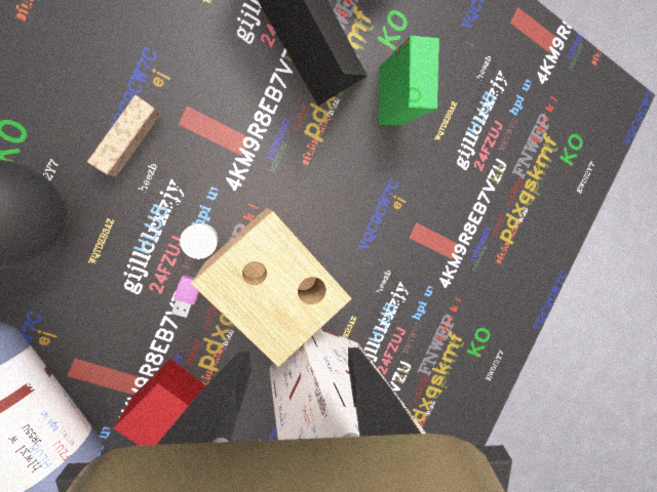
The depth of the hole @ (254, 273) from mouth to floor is 0.02 meters.
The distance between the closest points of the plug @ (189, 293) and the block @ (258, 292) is 0.01 meters.
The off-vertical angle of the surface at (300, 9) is 0°.
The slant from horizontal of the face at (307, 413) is 90°.
